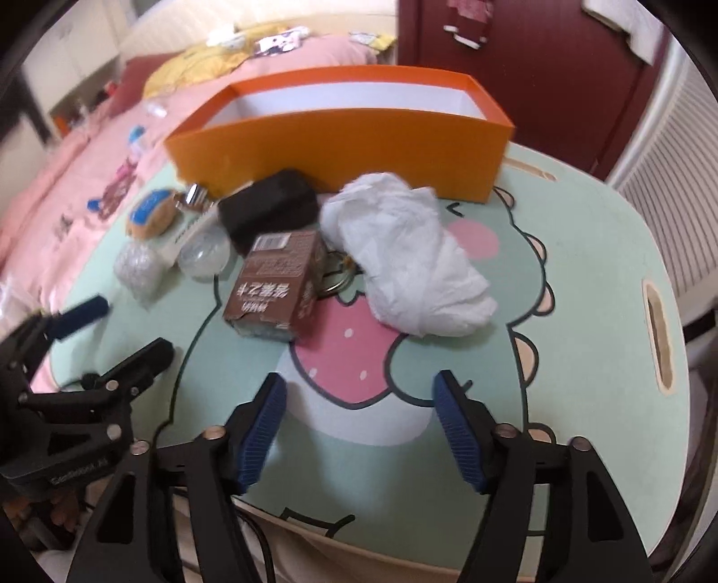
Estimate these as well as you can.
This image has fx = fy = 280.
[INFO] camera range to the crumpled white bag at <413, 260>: 11.4 cm
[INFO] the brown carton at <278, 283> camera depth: 12.4 cm
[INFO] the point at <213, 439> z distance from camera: 6.9 cm
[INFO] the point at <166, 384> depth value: 12.6 cm
